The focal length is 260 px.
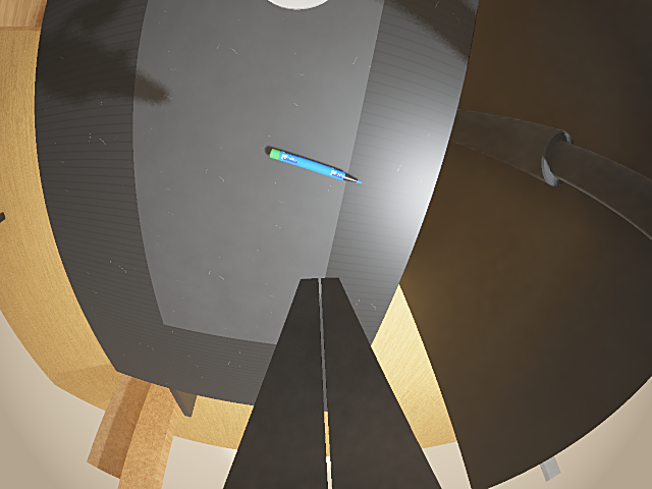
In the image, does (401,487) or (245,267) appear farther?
(245,267)

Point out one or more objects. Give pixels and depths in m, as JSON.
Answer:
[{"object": "pen", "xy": [311, 165], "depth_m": 0.287}]

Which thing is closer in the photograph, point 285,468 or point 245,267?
point 285,468

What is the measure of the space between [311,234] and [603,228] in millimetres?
524

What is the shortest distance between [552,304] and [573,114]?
409 mm

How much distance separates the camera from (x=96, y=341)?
5.784 feet

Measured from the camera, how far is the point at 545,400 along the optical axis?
0.339 meters

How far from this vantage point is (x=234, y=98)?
9.91 inches

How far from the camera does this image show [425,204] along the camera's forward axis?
12.95 inches

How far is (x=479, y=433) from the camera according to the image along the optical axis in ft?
1.604

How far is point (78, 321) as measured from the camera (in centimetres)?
162.6

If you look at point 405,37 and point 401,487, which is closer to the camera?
point 401,487

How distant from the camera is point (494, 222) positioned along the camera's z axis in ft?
2.044

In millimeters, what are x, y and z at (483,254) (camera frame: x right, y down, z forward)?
(445, 27, 659)

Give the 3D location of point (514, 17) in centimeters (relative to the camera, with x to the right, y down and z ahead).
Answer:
(57.1, -68.5, 43.9)

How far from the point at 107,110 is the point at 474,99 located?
38.85 inches

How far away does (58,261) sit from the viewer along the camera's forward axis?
1298 millimetres

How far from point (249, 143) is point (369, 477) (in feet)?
1.006
